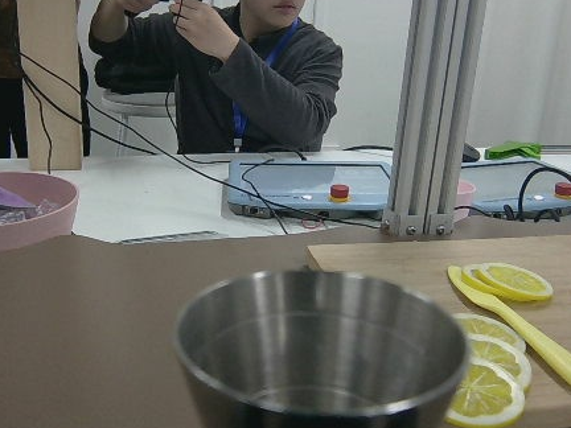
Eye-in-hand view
Q1. If I'm looking through this camera, how far away is the surface at (235,131)? Roughly is fine.
A1. 1414 mm from the camera.

Q2. If I'm looking through this camera, how far away is the surface at (373,255)? Roughly is fine.
A2. 549 mm from the camera.

Q3. If I'm looking through this camera, how far away is the surface at (190,85)? Roughly is fine.
A3. 1392 mm from the camera.

